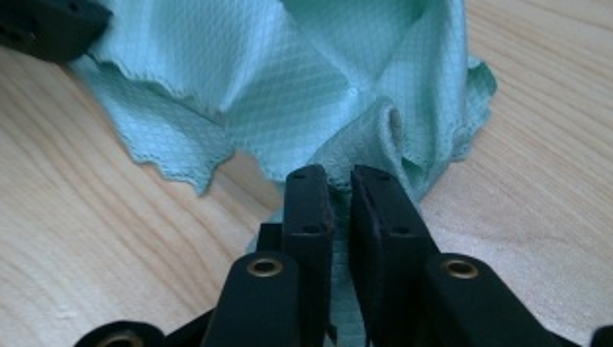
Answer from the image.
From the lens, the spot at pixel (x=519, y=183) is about 13.2 cm away.
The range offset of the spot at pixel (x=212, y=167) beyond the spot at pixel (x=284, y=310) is 7.3 cm.
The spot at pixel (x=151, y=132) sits 13.9 cm from the camera.
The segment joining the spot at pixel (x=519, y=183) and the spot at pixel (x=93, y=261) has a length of 13.0 cm.
